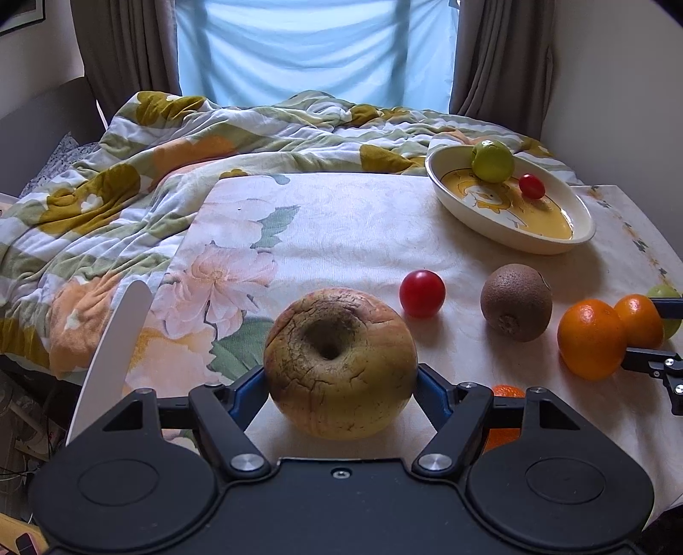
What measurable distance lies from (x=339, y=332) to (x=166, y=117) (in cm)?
99.7

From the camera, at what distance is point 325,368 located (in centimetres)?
11.7

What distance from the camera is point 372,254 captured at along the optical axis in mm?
248

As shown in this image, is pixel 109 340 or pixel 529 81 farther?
pixel 529 81

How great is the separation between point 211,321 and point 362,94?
1445 millimetres

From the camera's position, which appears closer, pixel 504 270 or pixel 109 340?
pixel 109 340

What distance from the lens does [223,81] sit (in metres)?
1.159

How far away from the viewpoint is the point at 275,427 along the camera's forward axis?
0.516 feet

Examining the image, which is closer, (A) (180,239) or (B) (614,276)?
(B) (614,276)

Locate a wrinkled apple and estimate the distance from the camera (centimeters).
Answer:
(337,341), 12.4 centimeters

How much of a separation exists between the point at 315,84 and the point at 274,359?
1485 millimetres

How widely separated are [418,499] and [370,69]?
156.4cm

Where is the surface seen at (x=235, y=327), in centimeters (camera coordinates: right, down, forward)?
(-6.9, 1.9, 20.0)

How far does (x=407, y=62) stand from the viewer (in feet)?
3.768

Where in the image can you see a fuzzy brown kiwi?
[515, 302]

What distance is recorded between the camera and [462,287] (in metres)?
0.226

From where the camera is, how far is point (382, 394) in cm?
11.6

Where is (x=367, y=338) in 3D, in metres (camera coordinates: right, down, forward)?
(0.010, 0.015, 0.122)

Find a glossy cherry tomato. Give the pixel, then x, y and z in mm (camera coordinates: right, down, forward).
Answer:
(421, 293), at (50, -3, 194)

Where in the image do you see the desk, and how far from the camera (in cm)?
[342, 222], 27.7 cm

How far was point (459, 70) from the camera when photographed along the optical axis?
3.505 ft
